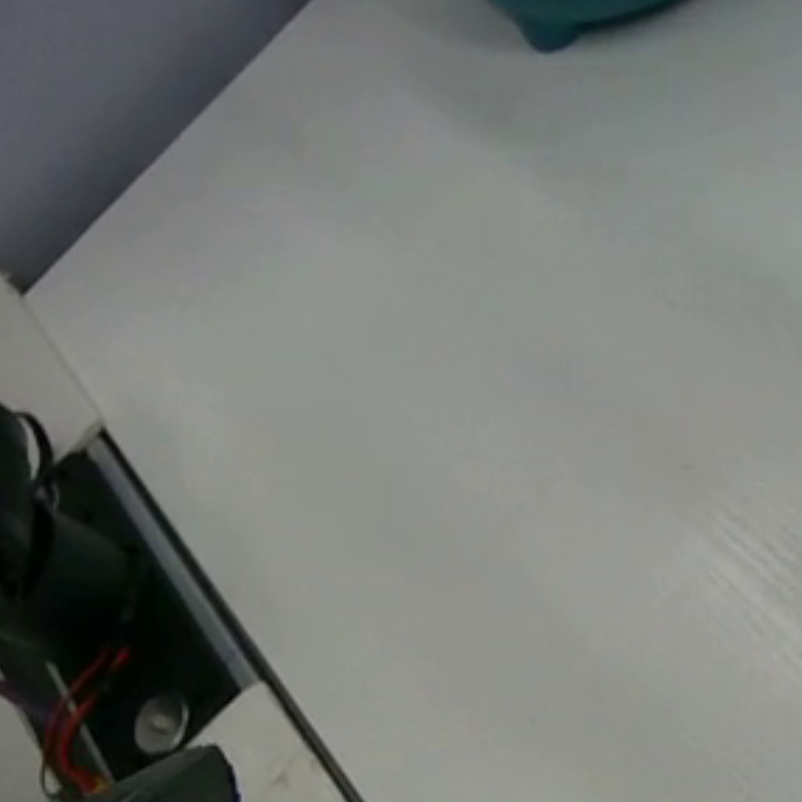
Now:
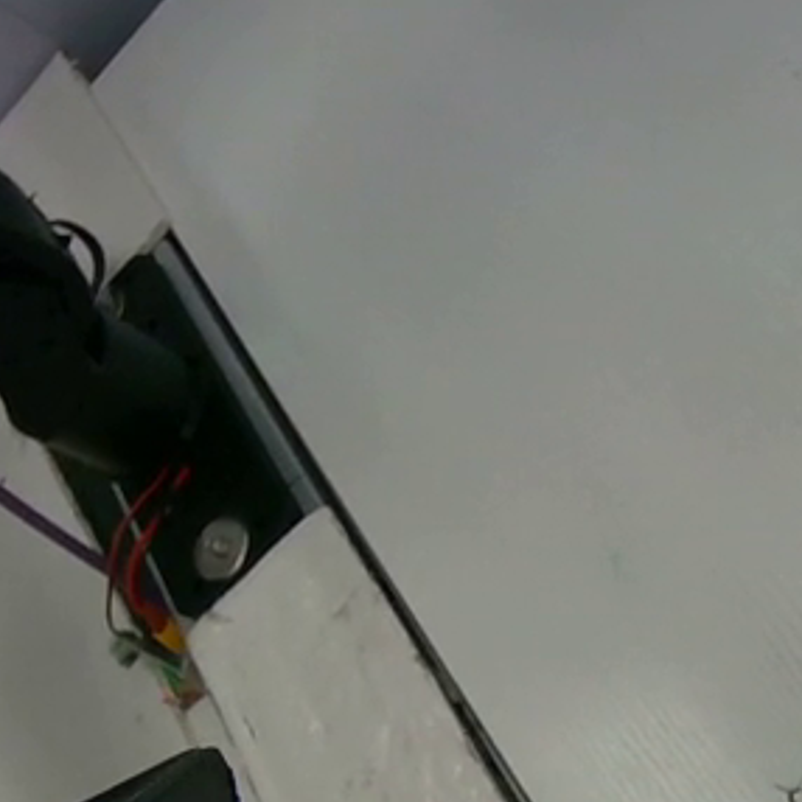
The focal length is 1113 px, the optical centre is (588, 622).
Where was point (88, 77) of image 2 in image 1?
[21, 288]
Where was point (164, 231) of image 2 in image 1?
[97, 430]
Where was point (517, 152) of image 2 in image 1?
[430, 364]
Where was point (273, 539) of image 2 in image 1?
[211, 713]
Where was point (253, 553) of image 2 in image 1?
[193, 727]
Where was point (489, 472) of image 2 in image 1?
[415, 646]
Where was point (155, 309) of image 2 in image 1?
[91, 503]
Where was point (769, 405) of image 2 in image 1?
[662, 582]
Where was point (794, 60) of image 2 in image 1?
[667, 291]
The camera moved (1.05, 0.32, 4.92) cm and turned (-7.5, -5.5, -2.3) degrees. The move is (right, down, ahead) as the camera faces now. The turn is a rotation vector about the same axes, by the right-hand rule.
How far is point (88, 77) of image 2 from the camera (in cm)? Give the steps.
Same point in image 1: (21, 288)
Lens distortion: too large to triangulate
Depth by eye ≈ 64.3 cm
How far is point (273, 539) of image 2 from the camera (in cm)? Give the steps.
Same point in image 1: (211, 713)
Lens distortion: small
With the camera's turn undone = (211, 713) rotated by (7.5, 5.5, 2.3) degrees = (327, 554)
Parallax in x = 327 - 273 = 54 px
Pixels from centre = 327 - 588 = -261 px
Depth = (focal length · move right - pixels from centre · move ahead) / parallax = (1113 · 1.05 - (-261) · 4.92) / 54 = (1168.65 - (-1284.12)) / 54 = 2452.77 / 54 = 45.4 cm
